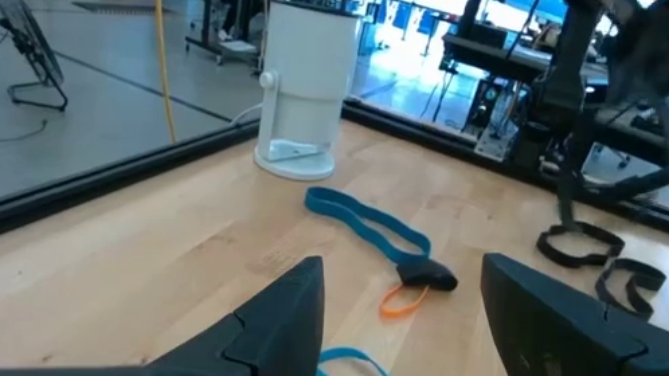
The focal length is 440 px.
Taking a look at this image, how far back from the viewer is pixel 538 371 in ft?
0.252

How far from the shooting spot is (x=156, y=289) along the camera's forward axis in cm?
32.3

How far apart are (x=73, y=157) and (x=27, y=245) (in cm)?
206.8

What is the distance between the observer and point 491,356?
327 millimetres

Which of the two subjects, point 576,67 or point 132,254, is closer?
point 132,254

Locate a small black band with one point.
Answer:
(427, 273)

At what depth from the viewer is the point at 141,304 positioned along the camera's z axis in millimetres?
309

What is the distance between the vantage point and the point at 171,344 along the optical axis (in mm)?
283

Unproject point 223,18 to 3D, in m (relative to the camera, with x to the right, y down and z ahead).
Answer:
(-1.068, -1.647, 4.287)

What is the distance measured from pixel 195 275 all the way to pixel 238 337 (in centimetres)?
29.8

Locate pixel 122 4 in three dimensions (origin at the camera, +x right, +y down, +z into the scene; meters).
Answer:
(-2.372, -2.063, 5.026)

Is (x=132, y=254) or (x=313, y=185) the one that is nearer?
(x=132, y=254)

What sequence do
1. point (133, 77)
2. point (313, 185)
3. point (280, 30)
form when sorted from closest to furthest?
point (280, 30) < point (313, 185) < point (133, 77)

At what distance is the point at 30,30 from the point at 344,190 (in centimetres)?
278.1

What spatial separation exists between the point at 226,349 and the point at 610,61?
1.314 ft

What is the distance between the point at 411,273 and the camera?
381 mm

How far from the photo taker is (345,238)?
436mm

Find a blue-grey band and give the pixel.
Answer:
(364, 220)

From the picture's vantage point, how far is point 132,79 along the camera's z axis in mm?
3275
